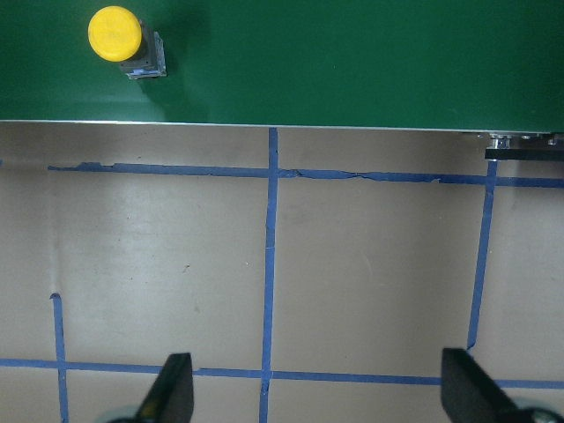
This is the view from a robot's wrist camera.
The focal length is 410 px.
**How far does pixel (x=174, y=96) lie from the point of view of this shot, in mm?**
370 millimetres

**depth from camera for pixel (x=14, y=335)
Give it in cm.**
49 centimetres

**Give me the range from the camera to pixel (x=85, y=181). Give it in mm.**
455 millimetres

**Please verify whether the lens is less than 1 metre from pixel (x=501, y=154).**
yep

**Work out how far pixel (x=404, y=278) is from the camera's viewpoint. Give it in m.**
0.47 metres

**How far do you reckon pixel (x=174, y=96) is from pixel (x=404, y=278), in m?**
0.31 metres

